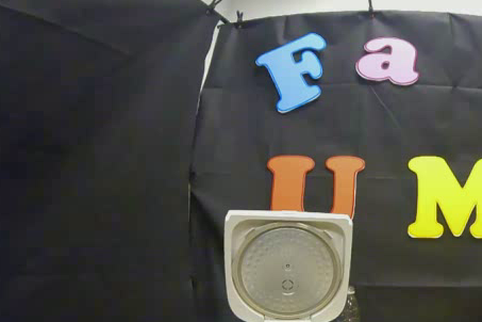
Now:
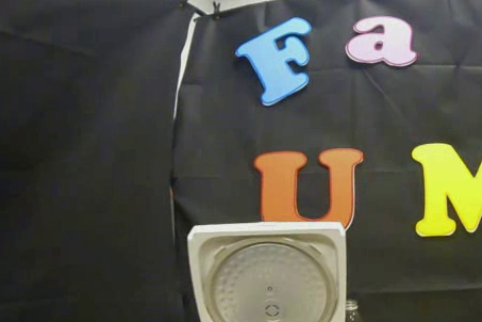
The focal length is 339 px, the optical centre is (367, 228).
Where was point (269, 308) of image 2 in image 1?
[285, 283]
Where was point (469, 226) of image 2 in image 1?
[455, 231]
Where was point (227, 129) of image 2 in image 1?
[244, 131]
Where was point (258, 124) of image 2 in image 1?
[272, 129]
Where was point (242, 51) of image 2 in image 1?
[261, 61]
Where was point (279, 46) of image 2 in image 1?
[296, 59]
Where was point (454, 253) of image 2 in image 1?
[441, 254]
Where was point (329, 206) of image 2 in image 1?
[332, 206]
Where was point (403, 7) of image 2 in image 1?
[410, 30]
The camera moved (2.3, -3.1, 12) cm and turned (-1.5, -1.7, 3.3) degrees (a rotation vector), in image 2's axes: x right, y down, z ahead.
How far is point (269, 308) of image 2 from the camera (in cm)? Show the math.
Match in image 1: (285, 283)
Lens distortion: too large to triangulate
Depth by eye: about 49.0 cm
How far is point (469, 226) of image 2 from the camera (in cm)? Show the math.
Match in image 1: (455, 231)
Lens distortion: small
With the camera's turn undone = (455, 231) rotated by (1.5, 1.7, -3.3) degrees = (466, 217)
Shift in y = 217 - 226 = -9 px, too small to triangulate
Depth by eye: about 91.0 cm
